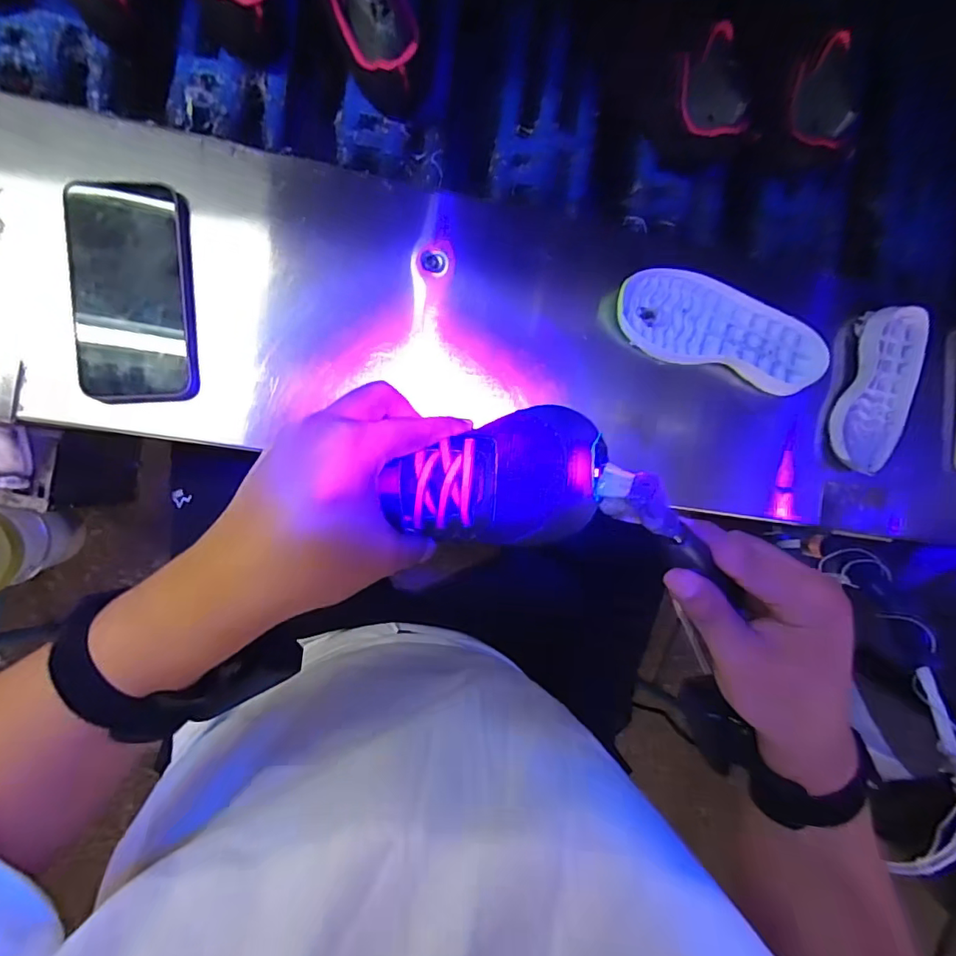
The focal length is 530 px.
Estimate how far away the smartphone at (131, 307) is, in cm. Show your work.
Opposite edges: (125, 183), (138, 403)
Actual size parallel to the image plane ≈ 16.8 cm
Size in pixels = sqrt((138 - 125)^2 + (403 - 183)^2) = 220 px
Distance = focal length * actual size / size in pixels = 530 * 16.8 / 220 = 40.5 cm
